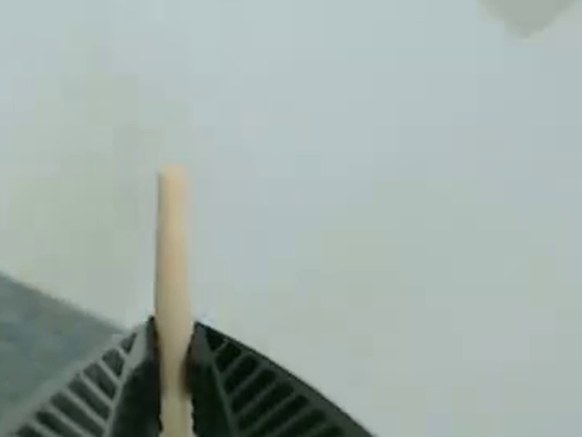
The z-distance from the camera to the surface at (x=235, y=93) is 44.5 centimeters.
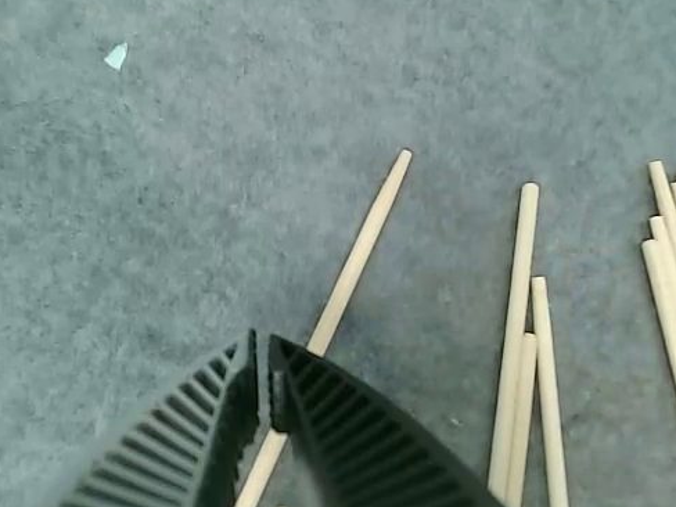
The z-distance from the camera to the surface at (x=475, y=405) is 21.1 centimeters.
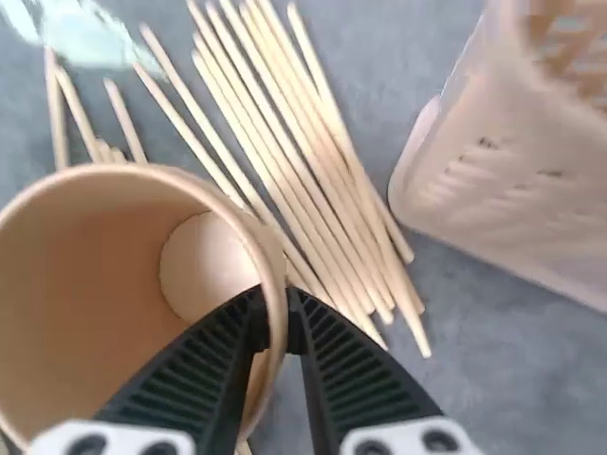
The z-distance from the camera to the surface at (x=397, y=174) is 22.4 centimeters.
